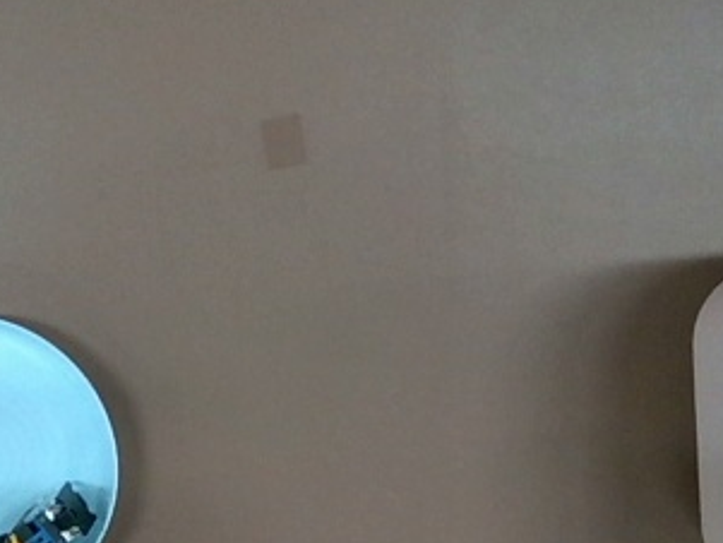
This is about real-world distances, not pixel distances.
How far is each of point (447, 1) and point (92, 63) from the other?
21.0 centimetres

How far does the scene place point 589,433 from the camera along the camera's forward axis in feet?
1.86

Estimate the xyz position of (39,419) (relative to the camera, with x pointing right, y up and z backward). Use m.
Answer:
(-0.196, -0.090, -0.546)

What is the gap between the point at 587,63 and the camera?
55.9cm

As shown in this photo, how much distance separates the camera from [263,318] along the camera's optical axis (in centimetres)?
55.4

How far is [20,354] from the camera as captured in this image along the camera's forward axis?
0.54m

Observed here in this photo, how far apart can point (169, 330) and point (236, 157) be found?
4.35 inches

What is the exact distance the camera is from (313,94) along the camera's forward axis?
55.1cm

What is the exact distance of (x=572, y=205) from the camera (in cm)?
56.1

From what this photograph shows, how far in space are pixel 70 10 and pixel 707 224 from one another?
39.2cm

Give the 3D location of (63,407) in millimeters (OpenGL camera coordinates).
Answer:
(-181, -82, -546)

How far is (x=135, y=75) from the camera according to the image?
0.55 meters

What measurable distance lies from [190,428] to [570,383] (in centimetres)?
22.8

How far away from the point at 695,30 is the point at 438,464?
29.1 cm

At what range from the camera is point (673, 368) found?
56.8cm

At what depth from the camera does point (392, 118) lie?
0.55 metres

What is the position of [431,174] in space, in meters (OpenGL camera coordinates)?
(0.039, 0.056, -0.556)

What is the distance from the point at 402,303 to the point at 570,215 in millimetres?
110
